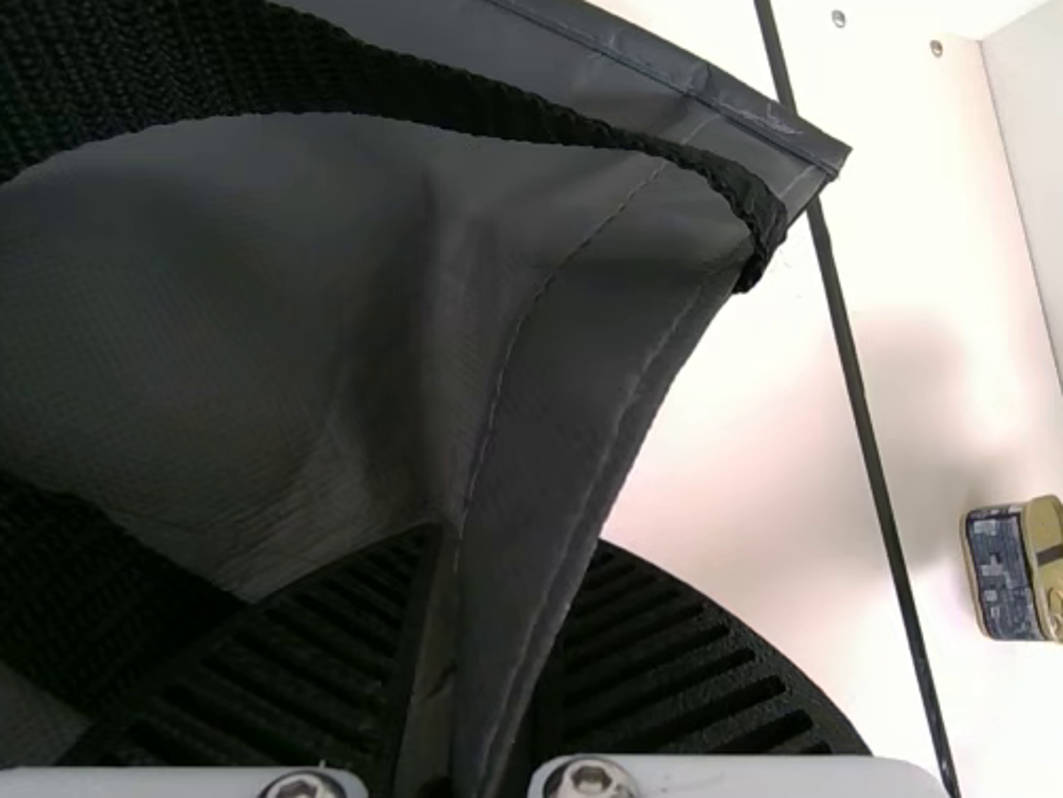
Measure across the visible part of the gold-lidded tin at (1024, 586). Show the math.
Actual span ≈ 9.2 cm
Edges: (1009, 505), (1035, 640)
Apparent span = √((1035 - 1009)² + (640 - 505)²) = 137 px
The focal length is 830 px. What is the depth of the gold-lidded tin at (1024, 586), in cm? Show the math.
Depth = focal length · actual span / apparent span = 830 · 9.2 / 137 = 55.7 cm
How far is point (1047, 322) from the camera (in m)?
0.709
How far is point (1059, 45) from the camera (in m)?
0.672
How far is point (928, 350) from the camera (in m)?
0.592
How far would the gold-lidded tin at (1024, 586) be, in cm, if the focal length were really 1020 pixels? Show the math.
Depth = focal length · actual span / apparent span = 1020 · 9.2 / 137 = 68.5 cm
